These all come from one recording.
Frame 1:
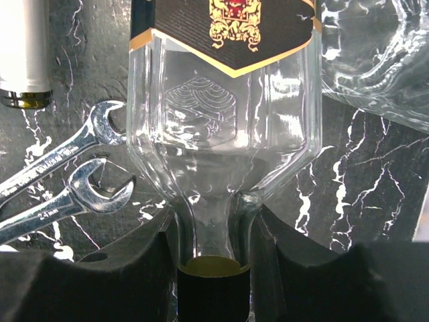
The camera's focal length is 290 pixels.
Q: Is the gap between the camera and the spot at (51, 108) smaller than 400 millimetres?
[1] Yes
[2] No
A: [1] Yes
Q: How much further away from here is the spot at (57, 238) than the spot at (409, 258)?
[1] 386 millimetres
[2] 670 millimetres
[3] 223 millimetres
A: [3] 223 millimetres
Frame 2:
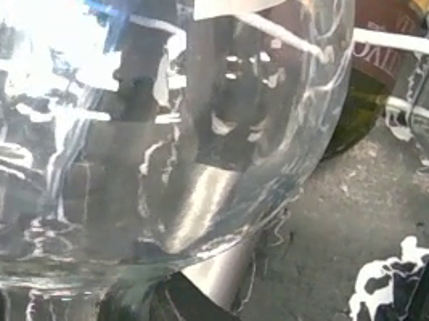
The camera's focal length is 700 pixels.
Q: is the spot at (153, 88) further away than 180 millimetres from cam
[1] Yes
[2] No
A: [2] No
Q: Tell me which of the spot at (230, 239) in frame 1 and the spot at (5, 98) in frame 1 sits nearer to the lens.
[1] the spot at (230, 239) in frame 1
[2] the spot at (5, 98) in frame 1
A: [1] the spot at (230, 239) in frame 1
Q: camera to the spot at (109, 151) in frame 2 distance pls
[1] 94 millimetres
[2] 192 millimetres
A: [1] 94 millimetres
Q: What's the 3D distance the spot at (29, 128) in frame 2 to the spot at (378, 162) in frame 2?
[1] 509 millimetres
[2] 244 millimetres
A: [2] 244 millimetres
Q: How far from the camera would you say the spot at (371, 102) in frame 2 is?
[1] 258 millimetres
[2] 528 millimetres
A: [1] 258 millimetres
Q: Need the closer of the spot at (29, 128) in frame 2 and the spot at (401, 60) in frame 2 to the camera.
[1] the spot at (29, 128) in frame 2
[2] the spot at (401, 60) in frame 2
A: [1] the spot at (29, 128) in frame 2
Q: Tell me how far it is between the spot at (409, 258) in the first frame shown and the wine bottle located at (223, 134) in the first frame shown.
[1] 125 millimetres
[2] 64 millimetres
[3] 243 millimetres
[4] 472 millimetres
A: [2] 64 millimetres
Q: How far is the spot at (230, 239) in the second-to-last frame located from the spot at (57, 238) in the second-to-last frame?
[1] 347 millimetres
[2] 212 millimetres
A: [2] 212 millimetres
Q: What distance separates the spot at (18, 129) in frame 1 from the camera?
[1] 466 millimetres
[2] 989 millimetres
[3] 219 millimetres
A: [3] 219 millimetres
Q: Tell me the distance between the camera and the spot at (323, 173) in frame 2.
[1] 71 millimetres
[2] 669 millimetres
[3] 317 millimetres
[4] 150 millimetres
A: [3] 317 millimetres
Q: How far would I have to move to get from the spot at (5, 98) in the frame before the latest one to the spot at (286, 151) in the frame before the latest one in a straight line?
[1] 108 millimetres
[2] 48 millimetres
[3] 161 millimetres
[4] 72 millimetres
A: [3] 161 millimetres
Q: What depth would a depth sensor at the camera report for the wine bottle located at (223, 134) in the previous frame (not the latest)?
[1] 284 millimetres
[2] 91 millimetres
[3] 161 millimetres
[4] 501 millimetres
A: [2] 91 millimetres
